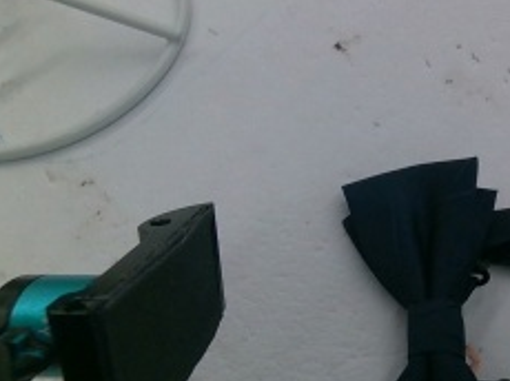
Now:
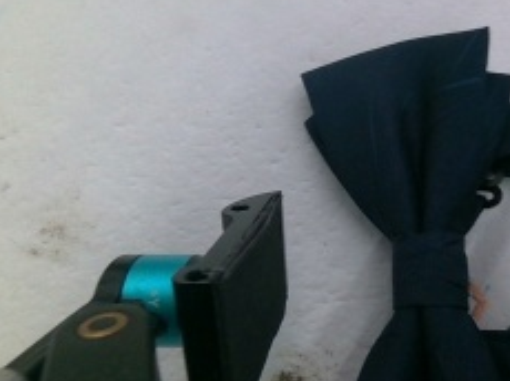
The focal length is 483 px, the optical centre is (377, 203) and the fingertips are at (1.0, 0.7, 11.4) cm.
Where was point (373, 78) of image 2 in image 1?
[394, 190]
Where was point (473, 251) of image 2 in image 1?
[469, 321]
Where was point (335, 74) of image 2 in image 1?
[367, 186]
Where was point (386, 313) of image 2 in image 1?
[402, 367]
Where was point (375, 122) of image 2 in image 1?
[396, 221]
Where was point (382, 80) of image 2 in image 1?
[401, 192]
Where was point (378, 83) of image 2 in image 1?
[397, 193]
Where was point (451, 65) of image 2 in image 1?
[450, 182]
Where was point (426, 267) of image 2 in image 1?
[433, 324]
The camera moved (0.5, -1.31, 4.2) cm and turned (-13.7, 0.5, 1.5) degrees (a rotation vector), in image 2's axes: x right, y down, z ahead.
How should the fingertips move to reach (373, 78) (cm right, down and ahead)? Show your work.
In image 1: (394, 190)
Lens distortion: small
Without the rotation = (394, 190) rotated by (13.7, -0.5, -1.5) degrees = (388, 71)
Shift in x = 388 - 373 = 15 px
Pixels from centre = 388 - 377 = 11 px
Depth = (focal length · move right - pixels from centre · move ahead) / shift = (483 · 0.5 - 11 · 4.2) / 15 = (241.5 - 46.2) / 15 = 195.3 / 15 = 13.0 cm
Right of the camera = (x - centre x) · depth / focal length = (373 - 377) · 13.0 / 483 = -0.1 cm
Down from the camera = (y - centre y) · depth / focal length = (78 - 203) · 13.0 / 483 = -3.4 cm
Offset = (right, down, depth) - fingertips = (-0.1, -3.4, 13.0) - (1.0, 0.7, 11.4) = (-1.1, -4.1, 1.6) cm
Is that point where the fingertips would close? no
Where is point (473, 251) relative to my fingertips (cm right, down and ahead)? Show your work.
In image 1: (469, 321)
Lens distortion: small
Without the rotation = (469, 321) rotated by (13.7, -0.5, -1.5) degrees = (464, 201)
Shift in y = 201 - 251 = -50 px
Pixels from centre = 201 - 203 = -2 px
Depth = (focal length · move down - pixels from centre · move ahead) / shift = (483 · (-1.31) - (-2) · 4.2) / (-50) = (-632.73 - (-8.4)) / (-50) = -624.33 / (-50) = 12.5 cm
Right of the camera = (x - centre x) · depth / focal length = (473 - 377) · 12.5 / 483 = 2.5 cm
Down from the camera = (y - centre y) · depth / focal length = (251 - 203) · 12.5 / 483 = 1.2 cm
Offset = (right, down, depth) - fingertips = (2.5, 1.2, 12.5) - (1.0, 0.7, 11.4) = (1.5, 0.5, 1.1) cm
Is that point where the fingertips would close? maybe
